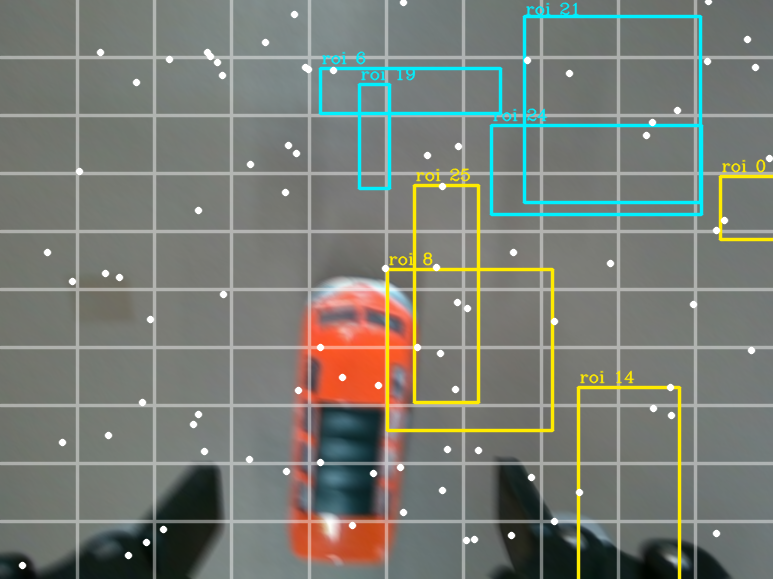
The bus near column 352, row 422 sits 1.1 inches from the gripper's fingertips.
